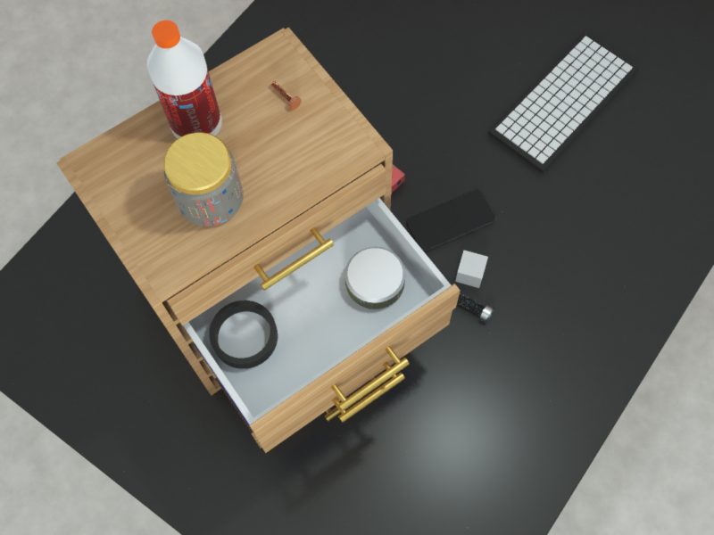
**Question:** The jar width? (in cm) Roughly is fine.
**Answer:** 8 cm

**Question:** I'd like to know the width of the can. (in cm) Roughly is fine.
**Answer:** 8 cm

**Question:** Distance between the bottle located at (x=182, y=82) and the jar located at (x=203, y=179) please
(in cm) Roughly is fine.
**Answer:** 12 cm

